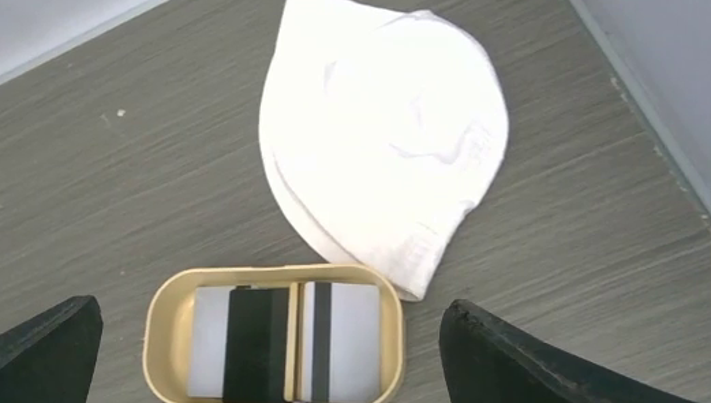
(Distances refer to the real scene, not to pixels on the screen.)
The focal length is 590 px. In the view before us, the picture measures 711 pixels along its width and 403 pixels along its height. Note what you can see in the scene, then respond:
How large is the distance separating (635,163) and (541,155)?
0.062 meters

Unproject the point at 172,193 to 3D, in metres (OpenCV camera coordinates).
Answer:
(-0.162, -0.007, 0.509)

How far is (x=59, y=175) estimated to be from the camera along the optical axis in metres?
0.540

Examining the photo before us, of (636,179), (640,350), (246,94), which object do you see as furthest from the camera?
(246,94)

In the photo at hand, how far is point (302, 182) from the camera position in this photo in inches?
18.39

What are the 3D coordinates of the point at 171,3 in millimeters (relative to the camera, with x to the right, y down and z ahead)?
(-187, -201, 592)

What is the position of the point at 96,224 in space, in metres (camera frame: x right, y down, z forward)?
(-0.236, 0.021, 0.512)

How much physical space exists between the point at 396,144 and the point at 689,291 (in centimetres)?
21.8

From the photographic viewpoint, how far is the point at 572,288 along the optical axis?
1.391 ft

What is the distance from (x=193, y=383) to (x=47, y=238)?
21.6 cm

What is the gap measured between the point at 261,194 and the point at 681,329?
31.4cm

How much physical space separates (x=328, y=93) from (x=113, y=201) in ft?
0.713

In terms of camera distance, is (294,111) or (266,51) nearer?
(294,111)

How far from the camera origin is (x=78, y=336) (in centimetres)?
12.6

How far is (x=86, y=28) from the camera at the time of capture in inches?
23.58

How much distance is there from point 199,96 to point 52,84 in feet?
0.575

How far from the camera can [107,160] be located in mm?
536

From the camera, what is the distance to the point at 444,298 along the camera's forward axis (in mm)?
435

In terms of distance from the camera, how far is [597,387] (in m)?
0.092

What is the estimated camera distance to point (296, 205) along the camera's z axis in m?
0.471

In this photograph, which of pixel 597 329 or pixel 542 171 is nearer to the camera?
pixel 597 329

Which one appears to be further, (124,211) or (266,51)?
(266,51)

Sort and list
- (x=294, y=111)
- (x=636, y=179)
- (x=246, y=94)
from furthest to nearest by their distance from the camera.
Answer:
(x=246, y=94), (x=294, y=111), (x=636, y=179)
